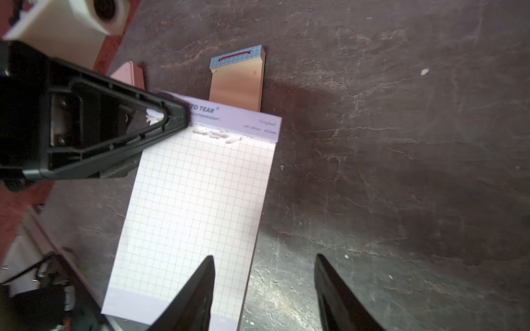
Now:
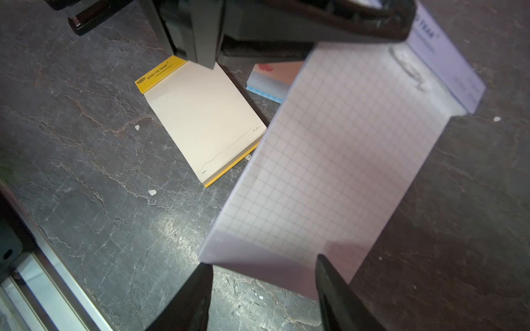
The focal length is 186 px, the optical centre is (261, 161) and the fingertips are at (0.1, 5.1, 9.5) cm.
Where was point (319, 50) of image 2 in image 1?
[145, 153]
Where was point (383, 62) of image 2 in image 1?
[193, 138]
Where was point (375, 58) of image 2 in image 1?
[187, 138]
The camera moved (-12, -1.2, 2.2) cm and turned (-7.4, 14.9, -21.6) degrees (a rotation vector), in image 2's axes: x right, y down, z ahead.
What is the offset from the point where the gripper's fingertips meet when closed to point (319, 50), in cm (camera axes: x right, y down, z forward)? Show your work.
In image 1: (145, 153)
Lens distortion: small
Corrected for the turn = (145, 153) rotated by (7.4, -14.9, 21.6) degrees = (78, 59)
Disparity in x = 78 − 319 = -241 px
Pixels from centre = 78 − 261 = -183 px
Depth = (focal length × move right − pixels from centre × move ahead) / disparity = (186 × (-12) − (-183) × 2.2) / (-241) = (-2232 − (-402.6)) / (-241) = -1829.4 / (-241) = 7.6 cm
Right of the camera ≈ 2.4 cm
Down from the camera ≈ -4.2 cm
From the fingertips = (right, down, depth) − fingertips = (2.4, -4.2, 7.6) − (0.1, 5.1, 9.5) = (2.3, -9.3, -1.9) cm
Between the fingers? no
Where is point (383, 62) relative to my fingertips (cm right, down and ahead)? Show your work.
In image 1: (193, 138)
Lens distortion: small
Corrected for the turn = (193, 138) rotated by (7.4, -14.9, 21.6) degrees = (150, 70)
Disparity in x = 150 − 383 = -233 px
Pixels from centre = 150 − 261 = -111 px
Depth = (focal length × move right − pixels from centre × move ahead) / disparity = (186 × (-12) − (-111) × 2.2) / (-233) = (-2232 − (-244.2)) / (-233) = -1987.8 / (-233) = 8.5 cm
Right of the camera ≈ 5.6 cm
Down from the camera ≈ -4.3 cm
From the fingertips = (right, down, depth) − fingertips = (5.6, -4.3, 8.5) − (0.1, 5.1, 9.5) = (5.5, -9.4, -1.0) cm
Between the fingers? no
